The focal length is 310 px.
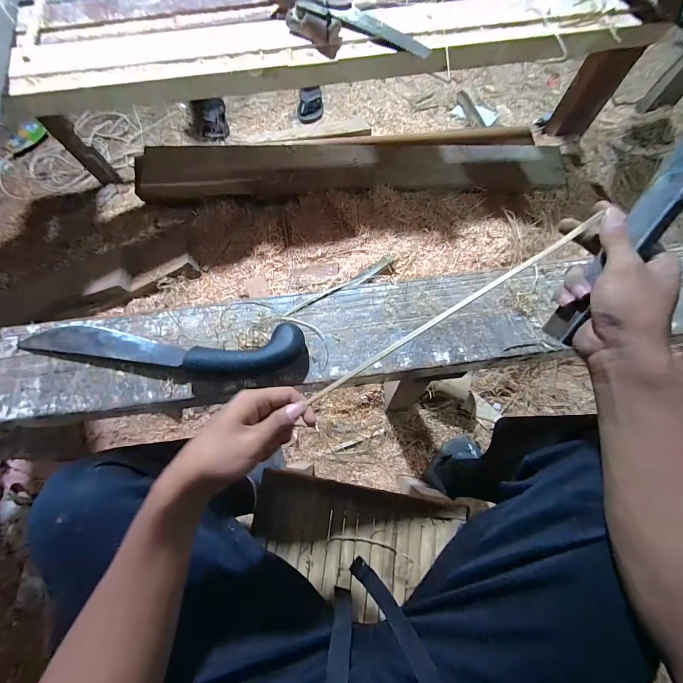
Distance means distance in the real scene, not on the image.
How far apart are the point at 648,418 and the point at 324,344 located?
307mm

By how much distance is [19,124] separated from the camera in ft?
5.068

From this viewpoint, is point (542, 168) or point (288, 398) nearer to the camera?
point (288, 398)

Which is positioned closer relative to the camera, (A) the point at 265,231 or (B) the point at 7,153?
(A) the point at 265,231

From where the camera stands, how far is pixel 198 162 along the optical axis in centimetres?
97.4

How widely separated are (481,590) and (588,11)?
1.059 meters

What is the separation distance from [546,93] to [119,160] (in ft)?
6.150

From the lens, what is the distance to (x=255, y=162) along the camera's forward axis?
0.981 m

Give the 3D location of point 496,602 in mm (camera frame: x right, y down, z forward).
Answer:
(171, 287, 341)

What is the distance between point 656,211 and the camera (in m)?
0.262

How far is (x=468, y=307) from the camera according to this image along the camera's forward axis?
404 millimetres

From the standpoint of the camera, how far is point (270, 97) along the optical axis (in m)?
1.462

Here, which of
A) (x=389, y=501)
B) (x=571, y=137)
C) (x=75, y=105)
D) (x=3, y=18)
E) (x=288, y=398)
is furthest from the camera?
(x=75, y=105)

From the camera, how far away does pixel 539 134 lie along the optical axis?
4.100 ft

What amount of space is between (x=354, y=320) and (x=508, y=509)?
300 mm

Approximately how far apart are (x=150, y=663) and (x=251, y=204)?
1028 mm

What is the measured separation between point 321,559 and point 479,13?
1.087 meters

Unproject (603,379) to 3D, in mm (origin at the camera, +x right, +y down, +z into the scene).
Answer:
(227, 33, 269)

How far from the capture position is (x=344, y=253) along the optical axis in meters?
0.907

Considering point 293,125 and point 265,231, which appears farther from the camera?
point 293,125

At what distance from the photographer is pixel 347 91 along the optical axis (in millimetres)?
1430

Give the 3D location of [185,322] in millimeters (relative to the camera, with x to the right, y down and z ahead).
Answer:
(-207, -26, 412)

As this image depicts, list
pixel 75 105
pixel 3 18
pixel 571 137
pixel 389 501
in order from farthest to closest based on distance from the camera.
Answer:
pixel 75 105
pixel 571 137
pixel 3 18
pixel 389 501
